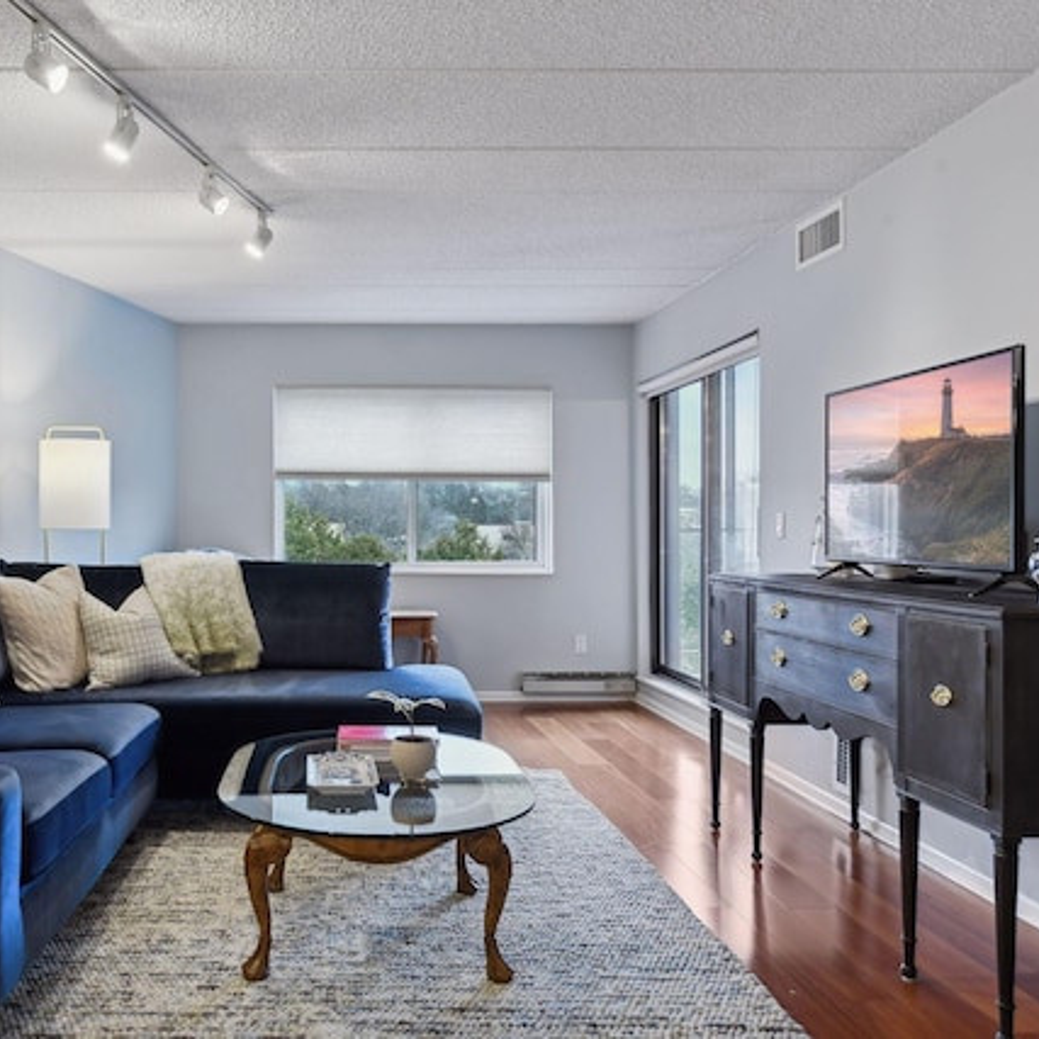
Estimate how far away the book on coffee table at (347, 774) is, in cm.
268.2
